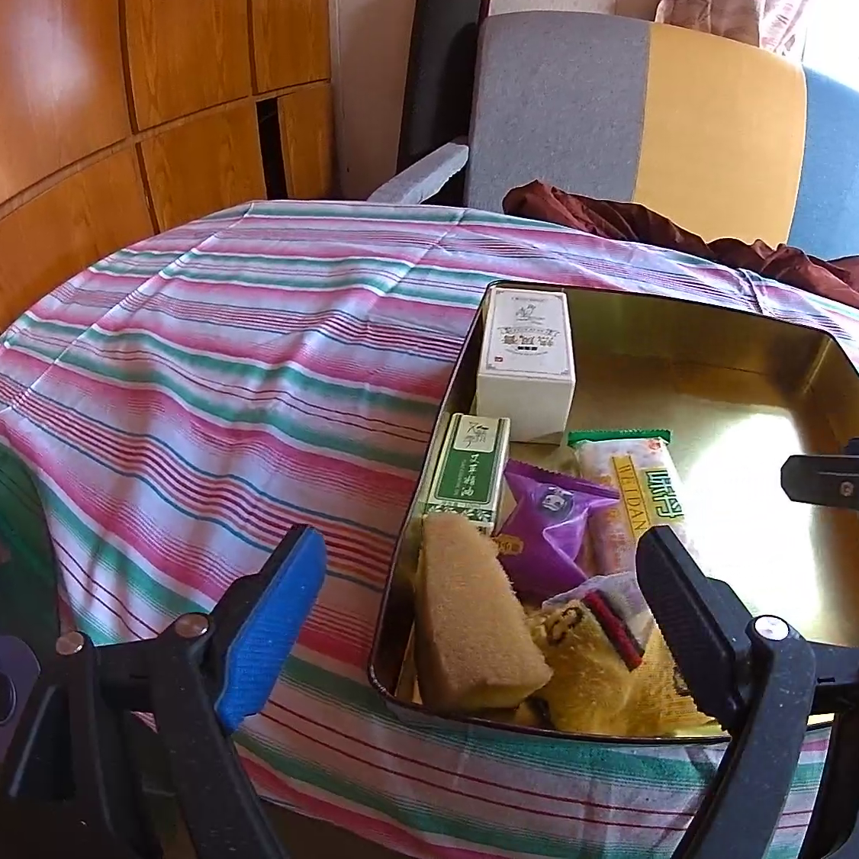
Between the gold tin tray near <747, 392> and the white box near <526, 368>, the one that lies farther from the camera is the gold tin tray.
Width-wise, the white box near <526, 368> comes in at 0.05 m.
For the purple packet near <539, 540> versus the long cracker packet near <632, 461>, closer to the camera is the purple packet.
